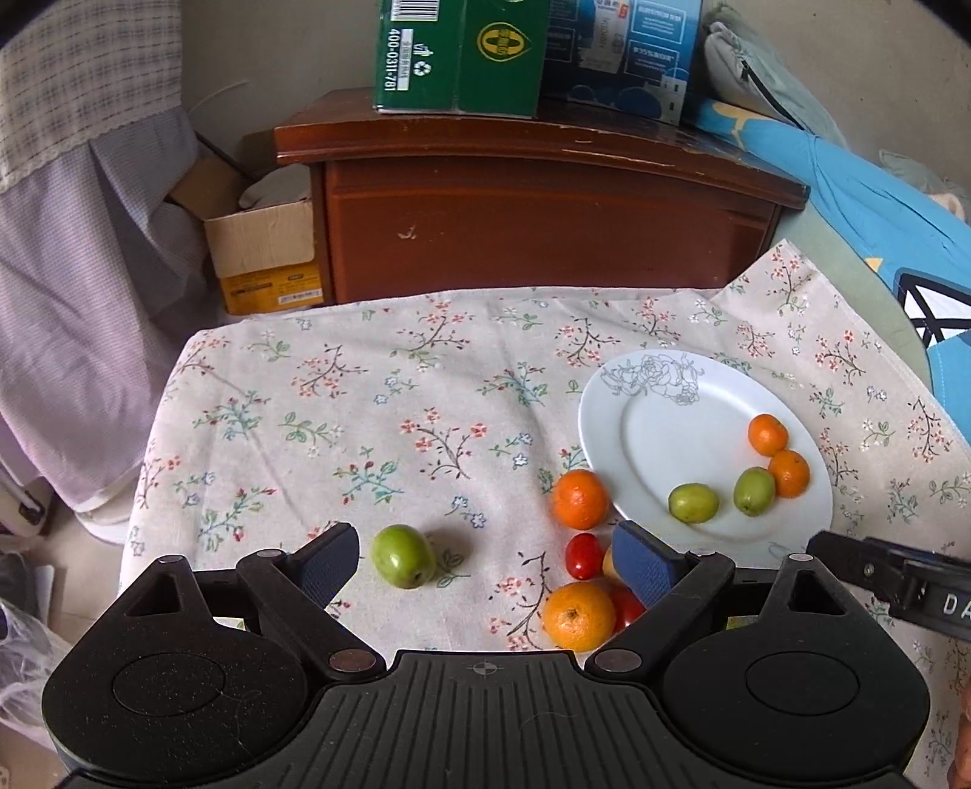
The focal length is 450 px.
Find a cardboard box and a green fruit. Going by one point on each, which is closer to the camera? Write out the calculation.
Cardboard box: pixel (622, 56), depth ≈ 41.4 cm
Green fruit: pixel (402, 555), depth ≈ 20.4 cm
Compare the depths: 20.4 < 41.4
Answer: green fruit
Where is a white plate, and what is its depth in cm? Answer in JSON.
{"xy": [666, 420], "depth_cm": 31.5}
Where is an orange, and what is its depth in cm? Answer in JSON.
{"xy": [578, 615], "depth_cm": 18.8}
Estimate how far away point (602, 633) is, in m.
0.188
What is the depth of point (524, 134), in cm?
28.0
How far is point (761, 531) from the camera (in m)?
0.248
